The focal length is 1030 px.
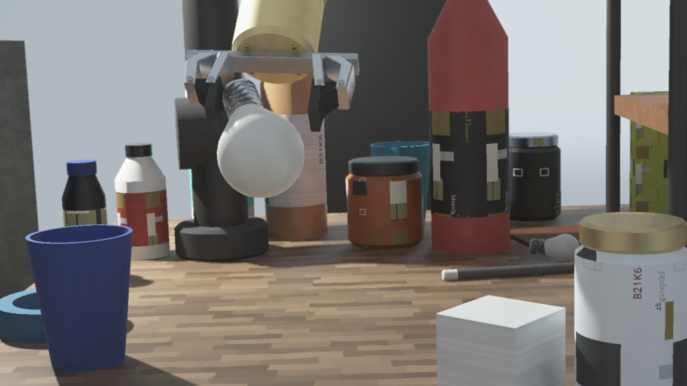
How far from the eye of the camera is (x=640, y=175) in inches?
42.71

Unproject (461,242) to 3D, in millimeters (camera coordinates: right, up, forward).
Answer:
(128, -54, 1119)

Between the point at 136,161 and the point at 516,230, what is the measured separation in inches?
17.72

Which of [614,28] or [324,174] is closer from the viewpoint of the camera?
[614,28]

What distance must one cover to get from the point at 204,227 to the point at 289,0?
457mm

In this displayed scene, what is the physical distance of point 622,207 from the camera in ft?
4.576

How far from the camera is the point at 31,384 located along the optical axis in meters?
0.723

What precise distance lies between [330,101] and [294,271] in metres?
0.383

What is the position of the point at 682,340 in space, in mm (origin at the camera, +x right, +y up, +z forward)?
(197, -86, 597)

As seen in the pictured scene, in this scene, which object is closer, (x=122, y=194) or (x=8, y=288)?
(x=122, y=194)

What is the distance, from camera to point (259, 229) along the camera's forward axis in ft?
3.737

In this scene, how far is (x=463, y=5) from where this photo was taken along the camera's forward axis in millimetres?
1100

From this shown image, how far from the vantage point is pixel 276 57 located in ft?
2.375

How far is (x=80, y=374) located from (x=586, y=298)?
365mm

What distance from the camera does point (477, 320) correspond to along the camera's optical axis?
2.069 ft

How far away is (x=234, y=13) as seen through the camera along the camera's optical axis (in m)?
1.121

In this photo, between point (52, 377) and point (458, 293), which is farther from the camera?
point (458, 293)
